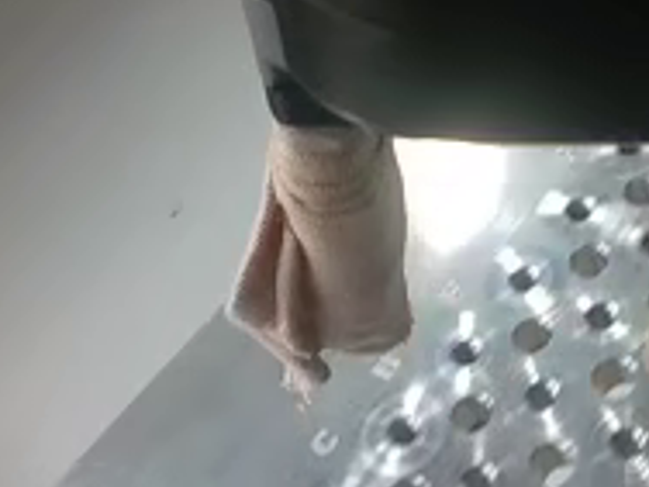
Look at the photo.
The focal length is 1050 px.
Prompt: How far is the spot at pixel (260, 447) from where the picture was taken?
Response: Close to 8.5 in.

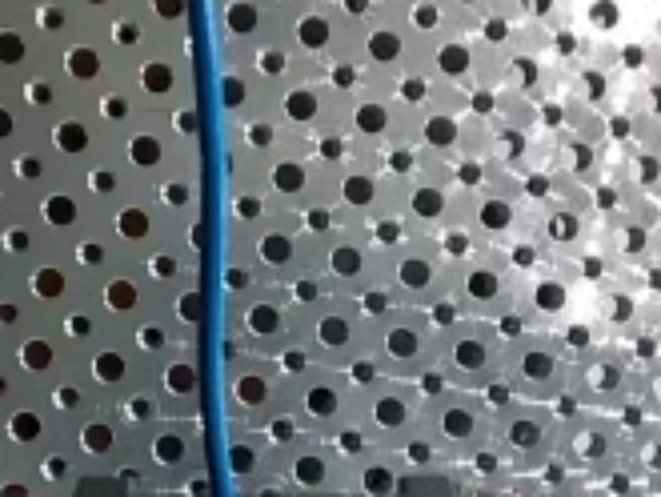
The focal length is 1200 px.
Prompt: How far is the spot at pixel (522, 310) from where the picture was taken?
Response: Close to 13.5 in.

